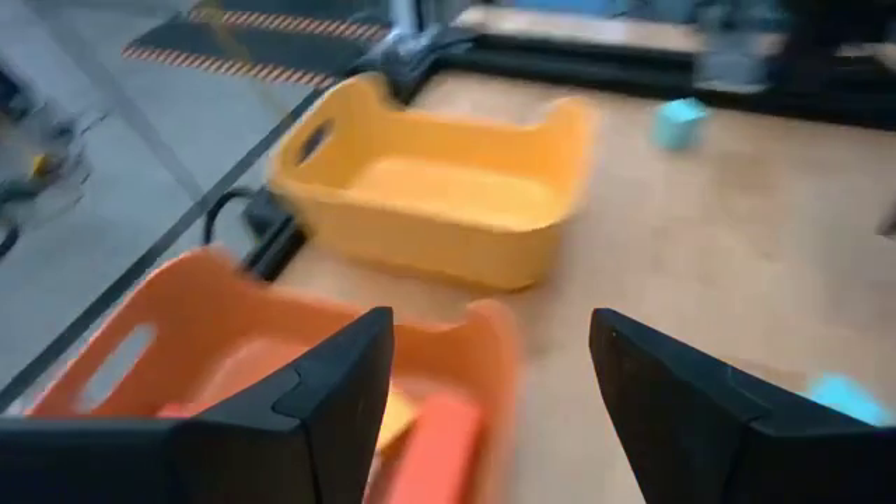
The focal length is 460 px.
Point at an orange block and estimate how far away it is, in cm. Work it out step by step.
Pixel: (440, 448)
Opposite edges: (406, 444), (472, 461)
Apparent size = √((472 − 406)² + (461 − 444)²) = 68 px
Real size ≈ 3.4 cm
Distance = focal length × real size ÷ apparent size = 460 × 3.4 ÷ 68 = 23.0 cm
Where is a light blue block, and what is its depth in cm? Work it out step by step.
Pixel: (682, 114)
Opposite edges: (681, 100), (681, 149)
Apparent size = 149 − 100 = 49 px
Real size ≈ 4.2 cm
Distance = focal length × real size ÷ apparent size = 460 × 4.2 ÷ 49 = 39.4 cm
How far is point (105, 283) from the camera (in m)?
1.448
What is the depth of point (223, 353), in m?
0.289
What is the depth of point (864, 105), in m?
0.401
